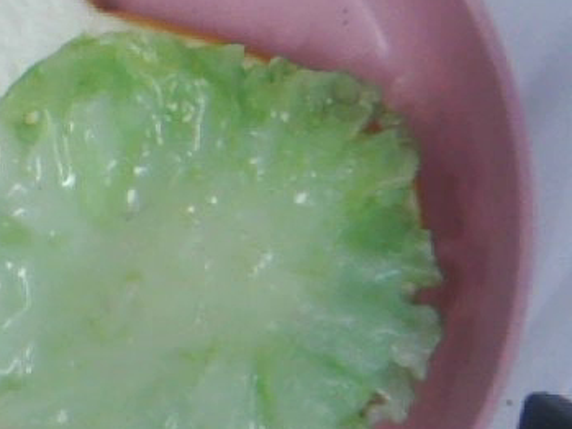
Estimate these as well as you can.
(1) How far does the point at (48,239) lie from the point of view of this shot? Answer in millimetres. Roughly is fine. Answer in a sentence.
Solution: I'd estimate 170 millimeters.
(2) So how far away from us is the point at (367,416) in this picture? Answer in millimetres. Roughly is fine. Tell me briefly.
Solution: 191 millimeters, roughly.
(3) How far does the point at (322,226) lie from the point of view of this shot? Answer in millimetres. Roughly is fine. Answer in a sentence.
Solution: The depth is 184 millimeters.
(4) What's the straight distance from the point at (367,416) over to the point at (48,239)? Answer in millimetres. Roughly is fine. Tell me briefly.
Solution: roughly 83 millimeters
(5) Say the depth of the point at (204,267). Answer in millimetres. Roughly is fine. Tell me briefly.
Solution: Somewhere near 178 millimeters.
(6) Not the pixel distance, the real one: how far is the point at (322,226) from the point at (231,382)? Answer in millimetres. Roughly is fine. Tell me briefly.
Solution: Around 41 millimeters.
(7) What's the distance to the point at (59,272) from the camera position? Answer in millimetres. Roughly is fine. Answer in a sentence.
Solution: That's 172 millimeters.
